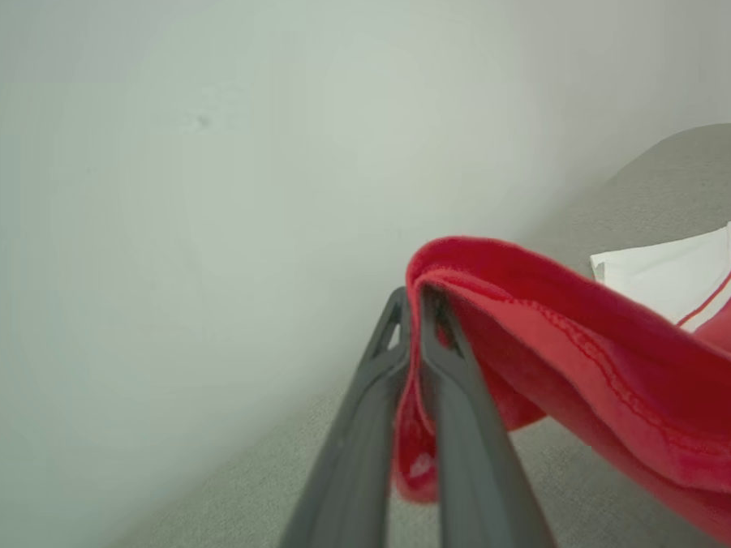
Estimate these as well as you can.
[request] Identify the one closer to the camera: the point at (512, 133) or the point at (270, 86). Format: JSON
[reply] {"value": "point at (270, 86)"}
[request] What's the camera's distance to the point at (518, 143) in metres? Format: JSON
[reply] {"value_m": 0.569}
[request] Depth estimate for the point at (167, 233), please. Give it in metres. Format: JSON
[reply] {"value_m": 0.407}
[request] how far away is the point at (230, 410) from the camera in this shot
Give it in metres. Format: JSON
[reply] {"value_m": 0.478}
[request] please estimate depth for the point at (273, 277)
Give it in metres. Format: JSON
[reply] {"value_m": 0.462}
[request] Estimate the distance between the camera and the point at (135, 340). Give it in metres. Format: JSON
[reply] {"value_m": 0.418}
